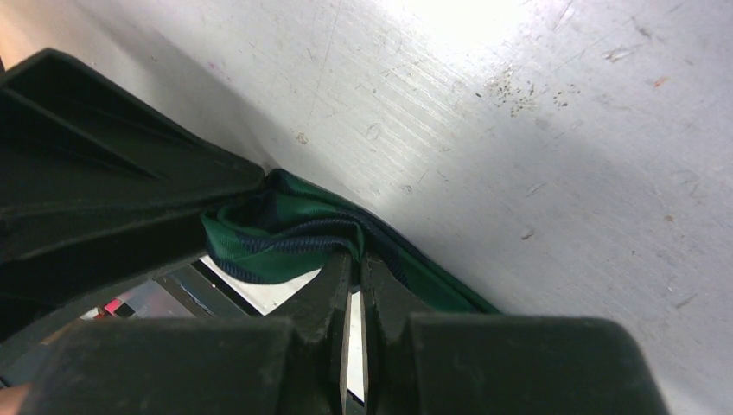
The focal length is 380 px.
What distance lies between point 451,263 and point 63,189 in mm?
124

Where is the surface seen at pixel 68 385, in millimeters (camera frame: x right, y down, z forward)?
(-24, 14, 30)

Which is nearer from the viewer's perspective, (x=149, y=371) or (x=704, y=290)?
(x=149, y=371)

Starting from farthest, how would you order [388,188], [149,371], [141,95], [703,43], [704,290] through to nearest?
[141,95]
[388,188]
[704,290]
[703,43]
[149,371]

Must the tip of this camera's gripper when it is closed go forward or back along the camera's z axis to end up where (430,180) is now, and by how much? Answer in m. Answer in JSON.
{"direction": "back", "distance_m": 0.036}

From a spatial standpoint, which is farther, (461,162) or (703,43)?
(461,162)

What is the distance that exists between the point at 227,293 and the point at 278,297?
0.09 m

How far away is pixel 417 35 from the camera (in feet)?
0.29

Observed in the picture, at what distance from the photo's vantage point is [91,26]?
0.17 metres

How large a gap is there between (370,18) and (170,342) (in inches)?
3.42

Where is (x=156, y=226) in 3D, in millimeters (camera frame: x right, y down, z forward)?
(-87, 8, 156)

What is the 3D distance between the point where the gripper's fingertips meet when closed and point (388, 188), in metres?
0.04

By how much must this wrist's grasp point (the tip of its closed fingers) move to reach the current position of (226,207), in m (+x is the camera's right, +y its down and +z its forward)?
(-0.052, -0.018, 0.000)

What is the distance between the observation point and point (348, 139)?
123 millimetres

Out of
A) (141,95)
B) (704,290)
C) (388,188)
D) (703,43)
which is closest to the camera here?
(703,43)

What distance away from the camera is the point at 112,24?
0.529 feet

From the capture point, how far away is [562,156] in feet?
0.29

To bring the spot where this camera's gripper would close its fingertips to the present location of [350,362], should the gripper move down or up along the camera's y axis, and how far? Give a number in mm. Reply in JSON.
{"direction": "down", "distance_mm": 31}

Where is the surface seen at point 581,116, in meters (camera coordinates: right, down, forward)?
(0.047, -0.019, 0.080)

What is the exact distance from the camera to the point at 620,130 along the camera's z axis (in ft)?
0.25

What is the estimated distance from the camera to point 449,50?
0.09 metres

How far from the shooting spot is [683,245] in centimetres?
8.4

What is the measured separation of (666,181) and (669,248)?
18 millimetres

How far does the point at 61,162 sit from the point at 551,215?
0.15 meters

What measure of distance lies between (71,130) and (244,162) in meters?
0.06

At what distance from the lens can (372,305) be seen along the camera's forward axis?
0.09 metres

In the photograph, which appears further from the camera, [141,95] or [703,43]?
[141,95]
